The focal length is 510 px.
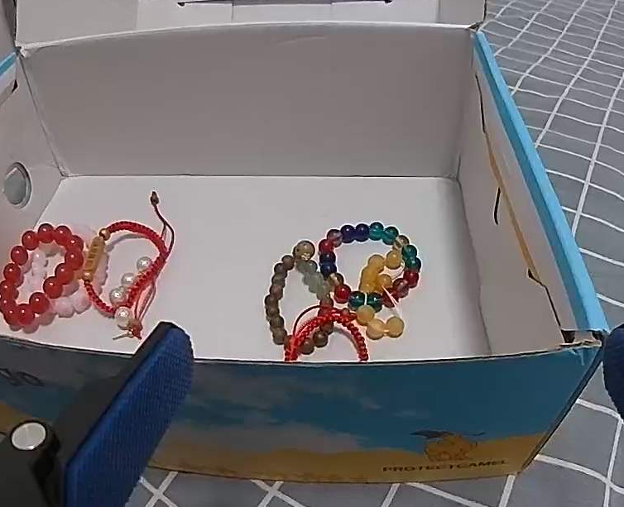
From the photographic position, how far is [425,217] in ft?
1.106

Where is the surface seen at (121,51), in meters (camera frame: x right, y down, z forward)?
(-0.136, -0.132, 0.314)

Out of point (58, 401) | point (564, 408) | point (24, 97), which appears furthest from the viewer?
point (24, 97)

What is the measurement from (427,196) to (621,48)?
0.448 meters

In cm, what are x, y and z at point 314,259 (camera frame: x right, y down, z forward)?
(0.1, 0.4, 31.4)

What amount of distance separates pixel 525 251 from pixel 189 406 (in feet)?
0.469

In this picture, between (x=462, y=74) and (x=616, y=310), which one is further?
(x=462, y=74)

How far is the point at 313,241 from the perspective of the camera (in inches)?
12.99

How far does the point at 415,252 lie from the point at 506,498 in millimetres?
156

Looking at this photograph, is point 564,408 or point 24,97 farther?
point 24,97

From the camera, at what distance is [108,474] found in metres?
0.080

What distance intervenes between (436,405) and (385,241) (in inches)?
6.88

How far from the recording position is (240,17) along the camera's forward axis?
511 mm

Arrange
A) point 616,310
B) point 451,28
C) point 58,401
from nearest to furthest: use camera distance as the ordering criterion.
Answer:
point 58,401, point 616,310, point 451,28

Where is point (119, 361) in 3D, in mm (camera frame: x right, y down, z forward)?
(-60, 34, 148)

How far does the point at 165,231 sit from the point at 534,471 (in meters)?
0.271

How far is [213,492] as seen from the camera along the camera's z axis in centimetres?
22.5

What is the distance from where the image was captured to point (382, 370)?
0.454 ft

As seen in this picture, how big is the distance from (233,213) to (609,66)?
485 mm

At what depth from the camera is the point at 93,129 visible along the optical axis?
14.30 inches

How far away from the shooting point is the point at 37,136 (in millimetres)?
357

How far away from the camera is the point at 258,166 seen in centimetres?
37.5

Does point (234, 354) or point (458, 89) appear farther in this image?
point (458, 89)
